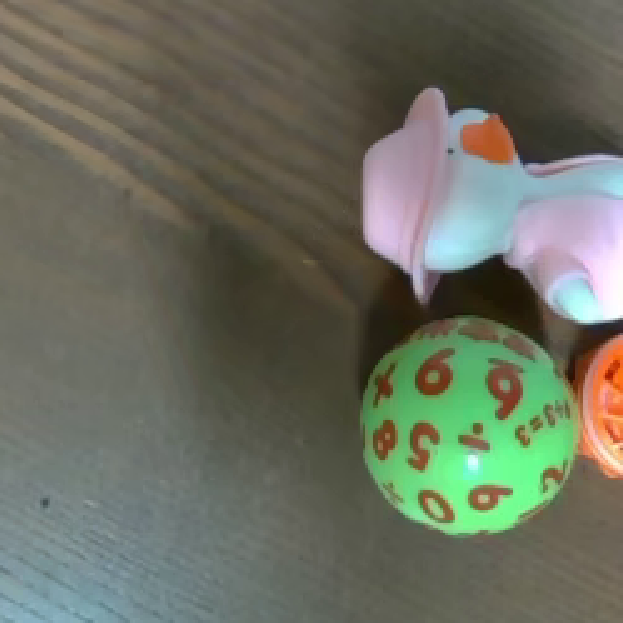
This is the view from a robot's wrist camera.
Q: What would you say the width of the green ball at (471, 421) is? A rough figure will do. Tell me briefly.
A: The physical width of the green ball at (471, 421) comes out to 6 centimeters.
